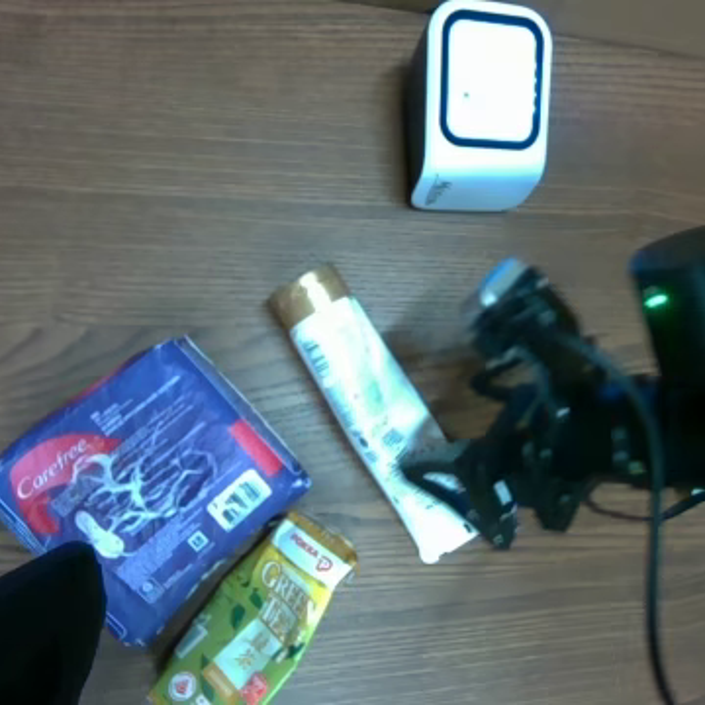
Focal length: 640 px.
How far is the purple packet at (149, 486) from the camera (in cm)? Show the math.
True size ≈ 12.1 cm
Endpoints: (68, 402), (222, 561)
Size in pixels = √((222 - 68)² + (561 - 402)²) = 221 px
Distance from the camera = focal length · true size / size in pixels = 640 · 12.1 / 221 = 35.0 cm
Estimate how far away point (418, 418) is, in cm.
43.0
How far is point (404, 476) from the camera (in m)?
0.395
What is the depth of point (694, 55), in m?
0.577
